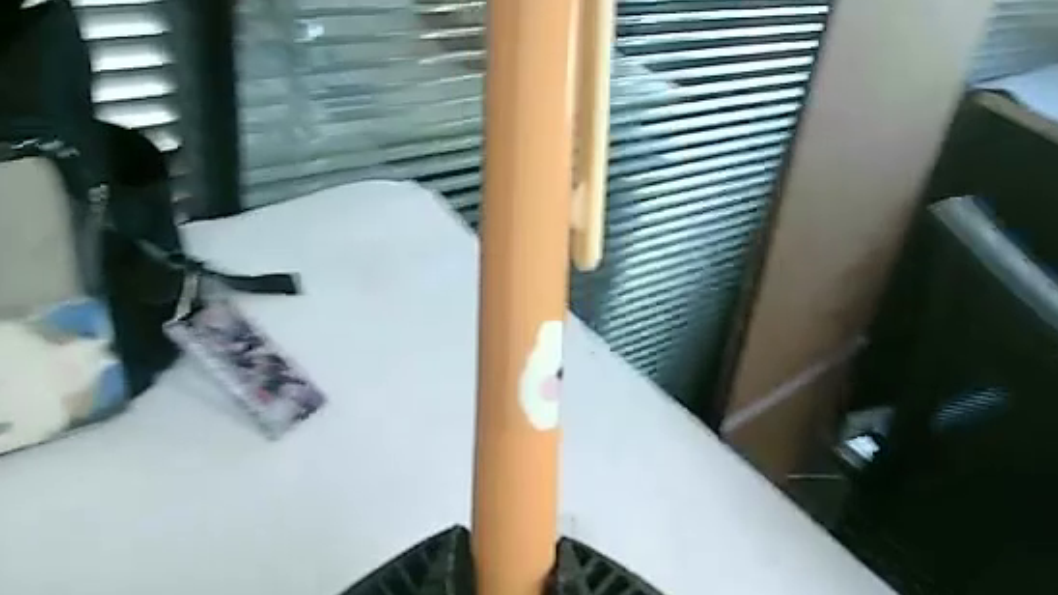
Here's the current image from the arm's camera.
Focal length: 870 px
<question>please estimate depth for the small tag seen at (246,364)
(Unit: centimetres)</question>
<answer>About 55.7 cm.</answer>
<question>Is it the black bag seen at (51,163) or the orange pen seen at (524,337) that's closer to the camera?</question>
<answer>The orange pen.</answer>
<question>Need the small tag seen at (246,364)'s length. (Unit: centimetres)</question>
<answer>About 9.7 cm.</answer>
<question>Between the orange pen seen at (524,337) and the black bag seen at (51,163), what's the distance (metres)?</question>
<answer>About 0.392 m.</answer>
